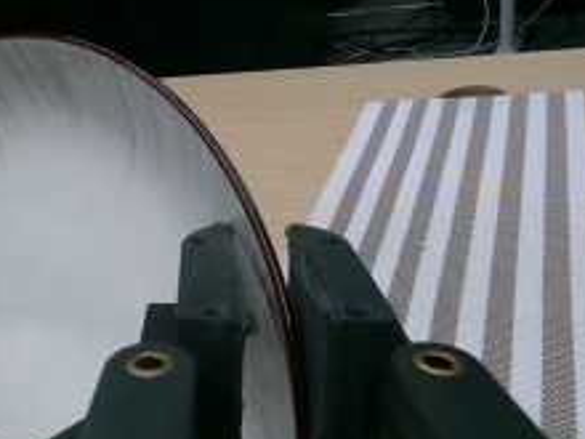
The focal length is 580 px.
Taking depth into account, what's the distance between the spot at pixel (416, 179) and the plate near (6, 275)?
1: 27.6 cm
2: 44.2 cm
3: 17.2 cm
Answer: 1
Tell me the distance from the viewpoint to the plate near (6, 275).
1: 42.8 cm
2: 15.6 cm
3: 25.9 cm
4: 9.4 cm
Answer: 2
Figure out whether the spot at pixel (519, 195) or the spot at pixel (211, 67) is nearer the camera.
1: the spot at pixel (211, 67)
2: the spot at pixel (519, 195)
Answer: 2
